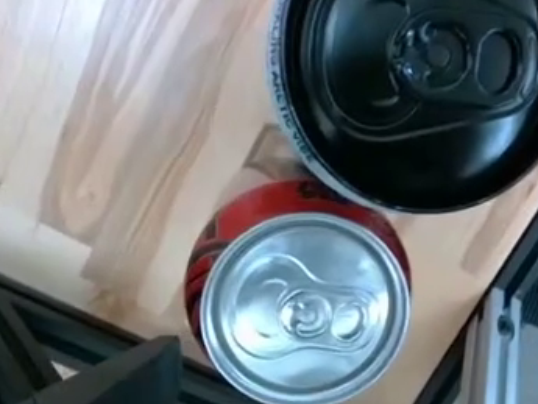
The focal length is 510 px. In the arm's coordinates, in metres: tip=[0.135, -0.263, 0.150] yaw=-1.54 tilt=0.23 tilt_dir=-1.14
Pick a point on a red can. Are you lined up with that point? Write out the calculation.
Red can: pixel (298, 308)
Spot straight below the gripper: (339, 321)
Offset right in the image ≈ -0.010 m
Offset up in the image ≈ 0.004 m
Image right, in the arm's axes = (cos(yaw), sin(yaw)) = (cos(-1.54), sin(-1.54)) = (0.031, -1.000)
Image up, in the arm's axes = (-sin(yaw), cos(yaw)) = (1.000, 0.031)
Move = offset right · image right + offset up · image up = -0.010 · (0.031, -1.000) + 0.004 · (1.000, 0.031) = (0.004, 0.010) m
New position = tip + move = (0.135, -0.263) + (0.004, 0.010) = (0.139, -0.253) m
Distance to move = √(0.004² + 0.010²) = 0.011 m
Lined up (within 0.02 m)? 0.011 < 0.02, so yes
